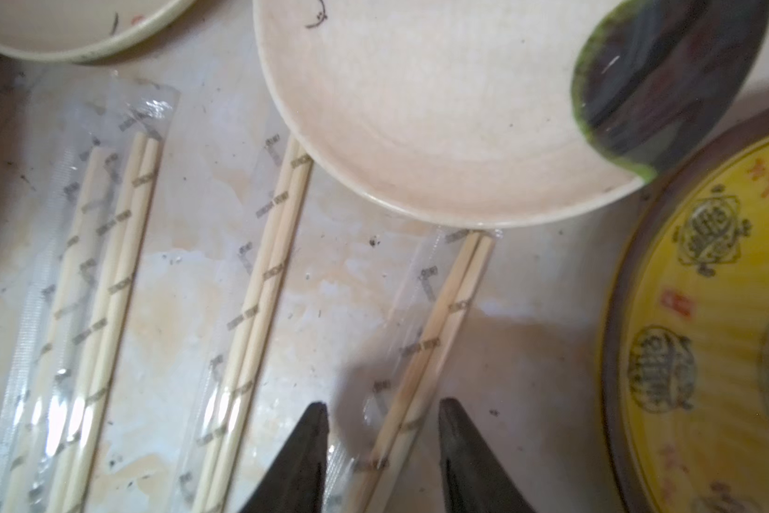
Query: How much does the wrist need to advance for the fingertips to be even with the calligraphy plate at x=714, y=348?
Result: 7 millimeters.
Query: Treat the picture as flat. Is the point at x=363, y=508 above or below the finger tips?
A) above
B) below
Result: B
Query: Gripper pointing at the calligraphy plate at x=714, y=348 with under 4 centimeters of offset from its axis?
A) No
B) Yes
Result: A
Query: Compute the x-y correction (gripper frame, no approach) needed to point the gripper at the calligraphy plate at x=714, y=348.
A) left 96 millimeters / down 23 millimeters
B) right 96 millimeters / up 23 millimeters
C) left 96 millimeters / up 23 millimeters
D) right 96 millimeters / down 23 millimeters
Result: B
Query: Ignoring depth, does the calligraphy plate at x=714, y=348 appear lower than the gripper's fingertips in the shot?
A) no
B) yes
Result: A
